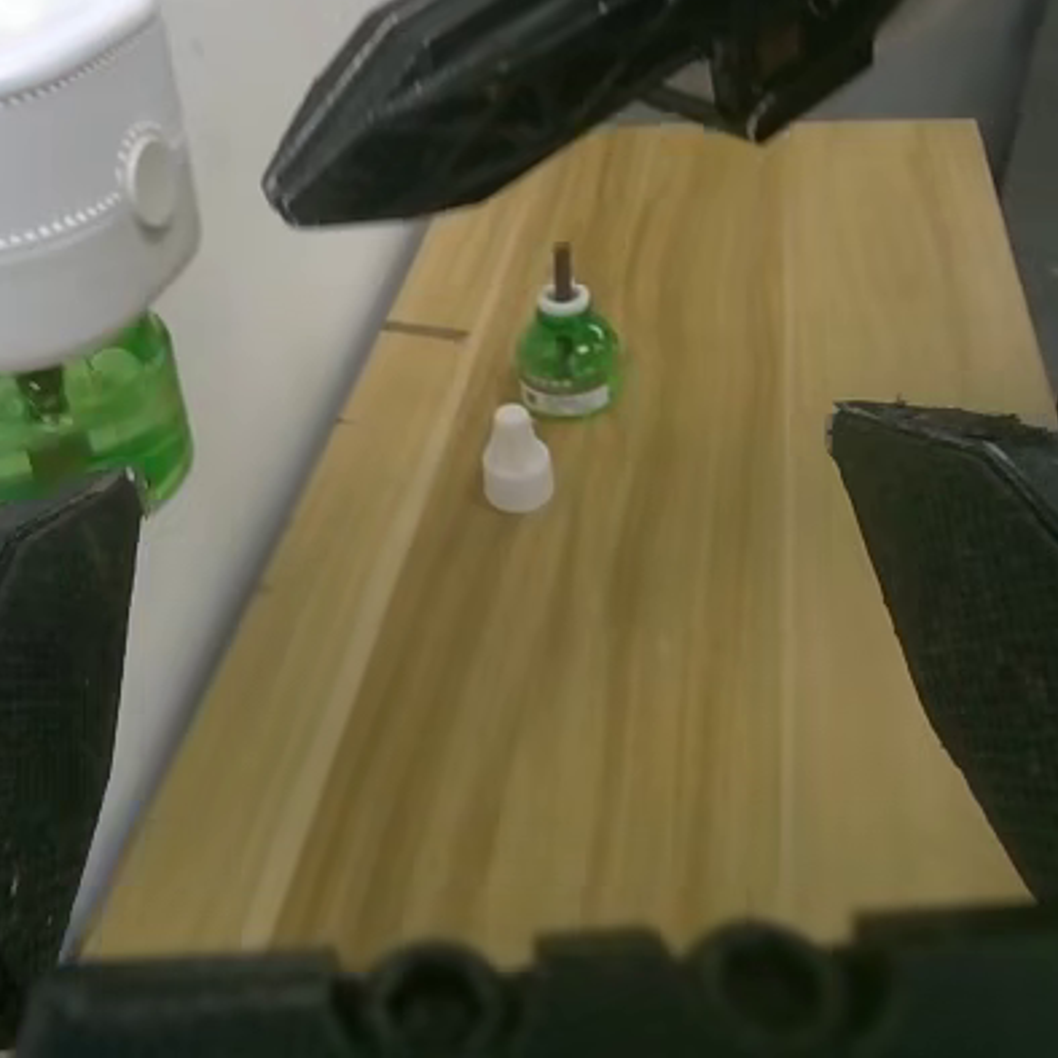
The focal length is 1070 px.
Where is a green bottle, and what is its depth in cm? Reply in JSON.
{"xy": [567, 353], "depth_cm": 43.9}
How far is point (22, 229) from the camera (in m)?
0.128
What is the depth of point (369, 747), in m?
0.346
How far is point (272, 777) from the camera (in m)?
0.340
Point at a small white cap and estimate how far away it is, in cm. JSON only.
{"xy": [519, 460], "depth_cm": 40.6}
